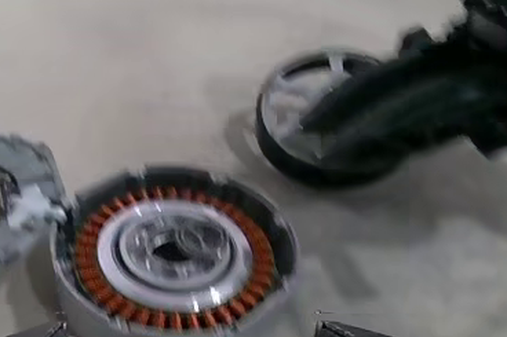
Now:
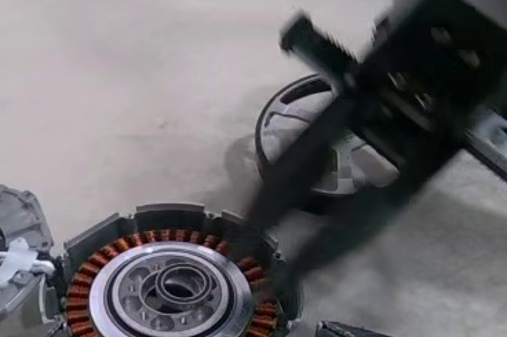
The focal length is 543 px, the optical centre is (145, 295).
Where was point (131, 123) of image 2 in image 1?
[136, 86]
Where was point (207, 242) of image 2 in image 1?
[211, 204]
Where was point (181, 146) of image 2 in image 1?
[184, 112]
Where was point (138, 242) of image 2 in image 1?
[145, 199]
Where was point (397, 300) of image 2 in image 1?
[386, 268]
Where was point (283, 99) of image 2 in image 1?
[283, 75]
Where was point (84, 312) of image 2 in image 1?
[92, 259]
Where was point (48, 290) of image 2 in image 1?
[59, 237]
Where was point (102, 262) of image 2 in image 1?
[110, 214]
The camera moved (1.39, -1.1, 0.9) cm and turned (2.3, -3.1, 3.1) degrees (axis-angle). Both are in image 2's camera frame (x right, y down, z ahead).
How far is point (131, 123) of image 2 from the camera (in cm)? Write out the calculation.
Match in image 1: (136, 86)
Lens distortion: small
Corrected for the turn = (136, 86) rotated by (-2.3, 3.1, -3.1) degrees = (155, 111)
Disparity in x = 155 - 131 = 24 px
Pixels from centre = 155 - 145 = 10 px
Depth = (focal length × move right - pixels from centre × move ahead) / disparity = (543 × 1.39 - 10 × 0.9) / 24 = (754.77 - 9) / 24 = 745.77 / 24 = 31.1 cm
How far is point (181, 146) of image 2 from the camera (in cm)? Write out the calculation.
Match in image 1: (184, 112)
Lens distortion: small
Corrected for the turn = (184, 112) rotated by (-2.3, 3.1, -3.1) degrees = (204, 133)
Disparity in x = 204 - 181 = 23 px
Pixels from centre = 204 - 145 = 59 px
Depth = (focal length × move right - pixels from centre × move ahead) / disparity = (543 × 1.39 - 59 × 0.9) / 23 = (754.77 - 53.1) / 23 = 701.67 / 23 = 30.5 cm
